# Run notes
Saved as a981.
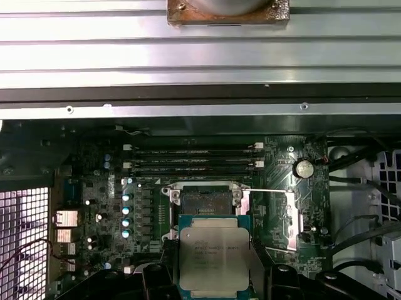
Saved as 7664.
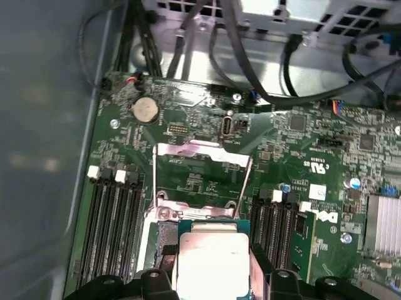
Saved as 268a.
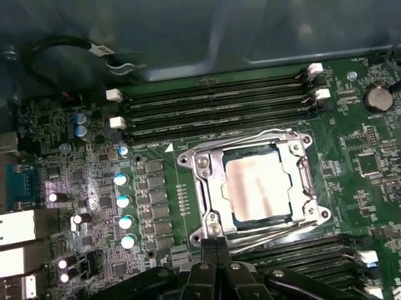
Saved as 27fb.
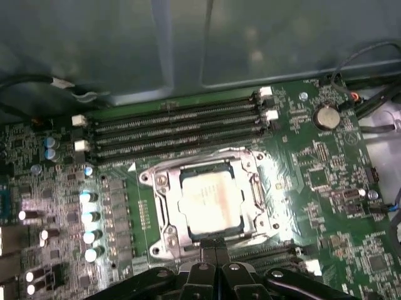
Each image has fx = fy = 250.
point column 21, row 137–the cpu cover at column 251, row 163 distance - 185 millimeters.
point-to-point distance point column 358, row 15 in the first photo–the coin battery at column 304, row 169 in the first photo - 218 millimeters.
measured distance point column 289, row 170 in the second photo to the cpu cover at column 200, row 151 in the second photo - 72 millimeters.
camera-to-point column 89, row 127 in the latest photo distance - 192 millimeters.
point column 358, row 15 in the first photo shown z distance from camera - 319 millimeters.
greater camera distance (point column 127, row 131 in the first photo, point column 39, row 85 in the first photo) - Point column 39, row 85 in the first photo.
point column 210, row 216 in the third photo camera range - 170 millimeters.
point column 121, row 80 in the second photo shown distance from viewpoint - 204 millimeters.
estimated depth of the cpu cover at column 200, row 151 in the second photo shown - 197 millimeters.
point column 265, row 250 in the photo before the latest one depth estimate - 170 millimeters.
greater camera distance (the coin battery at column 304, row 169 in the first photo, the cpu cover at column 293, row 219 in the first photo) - The coin battery.
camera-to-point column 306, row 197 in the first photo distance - 286 millimeters.
